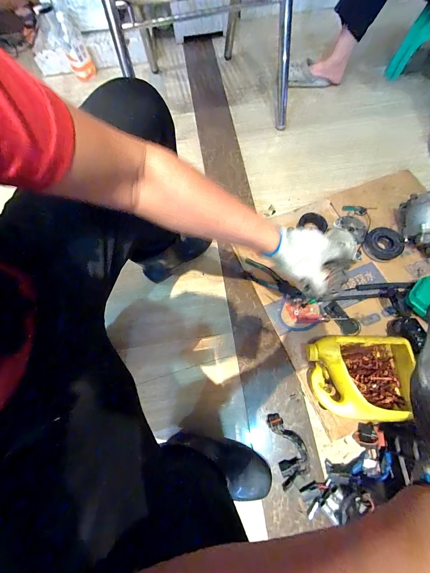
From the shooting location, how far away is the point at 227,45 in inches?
45.06

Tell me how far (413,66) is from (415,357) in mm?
1418

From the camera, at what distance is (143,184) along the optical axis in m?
0.310

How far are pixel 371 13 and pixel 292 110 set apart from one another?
46.8 cm

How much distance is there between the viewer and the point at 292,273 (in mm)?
387

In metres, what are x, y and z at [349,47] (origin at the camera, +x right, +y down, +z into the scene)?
(0.547, -0.968, 1.014)

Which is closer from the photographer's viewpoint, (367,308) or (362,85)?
(367,308)

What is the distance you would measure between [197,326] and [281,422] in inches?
12.69

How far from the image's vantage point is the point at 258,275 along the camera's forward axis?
74.9cm

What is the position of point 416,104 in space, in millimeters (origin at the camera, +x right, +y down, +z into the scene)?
(878, -791, 1087)

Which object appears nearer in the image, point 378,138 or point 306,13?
point 378,138

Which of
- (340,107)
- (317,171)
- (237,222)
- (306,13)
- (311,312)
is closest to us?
(237,222)

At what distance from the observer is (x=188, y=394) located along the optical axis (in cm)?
66.1

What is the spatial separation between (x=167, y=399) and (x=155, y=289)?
0.312 meters

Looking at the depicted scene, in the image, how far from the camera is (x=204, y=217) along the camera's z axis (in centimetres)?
35.0

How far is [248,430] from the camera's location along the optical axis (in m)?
0.605

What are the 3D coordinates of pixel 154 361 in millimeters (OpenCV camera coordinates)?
(-168, 207, 693)

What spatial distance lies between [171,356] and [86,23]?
5.053 ft

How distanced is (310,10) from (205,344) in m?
1.894

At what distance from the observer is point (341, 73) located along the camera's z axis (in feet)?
3.541

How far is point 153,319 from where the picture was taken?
730 millimetres

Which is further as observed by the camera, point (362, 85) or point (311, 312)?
point (362, 85)

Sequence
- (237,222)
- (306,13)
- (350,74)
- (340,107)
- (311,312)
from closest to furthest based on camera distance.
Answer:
(237,222), (311,312), (340,107), (350,74), (306,13)
